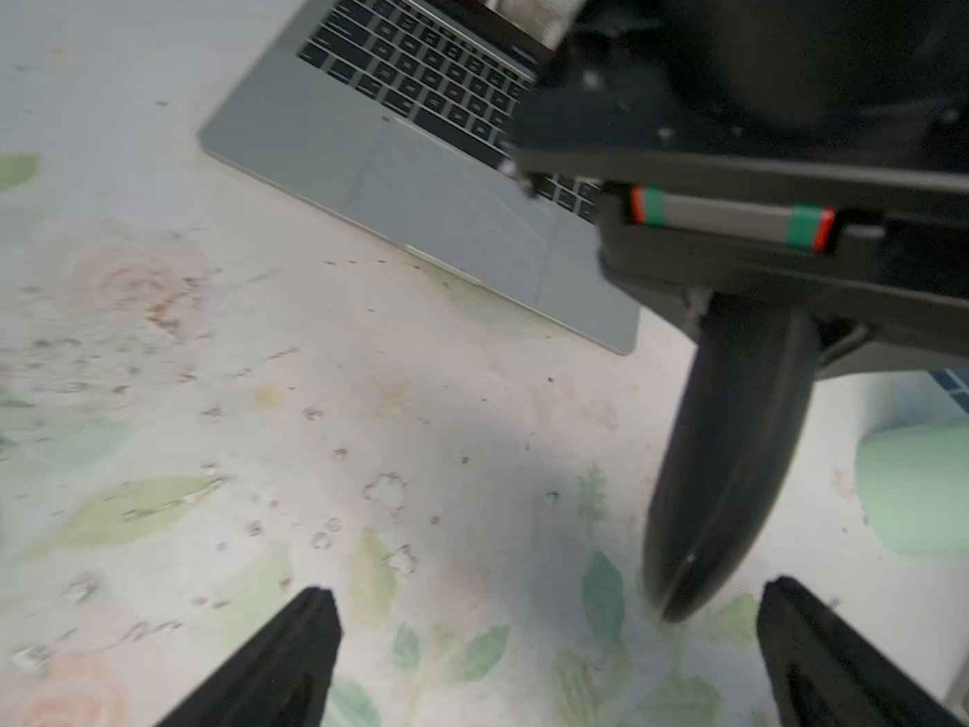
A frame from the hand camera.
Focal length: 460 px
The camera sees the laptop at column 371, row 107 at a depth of 339 millimeters.
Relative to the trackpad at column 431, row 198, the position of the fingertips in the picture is lower.
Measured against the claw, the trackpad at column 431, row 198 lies left.
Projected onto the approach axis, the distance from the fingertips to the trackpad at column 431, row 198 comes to 272 millimeters.
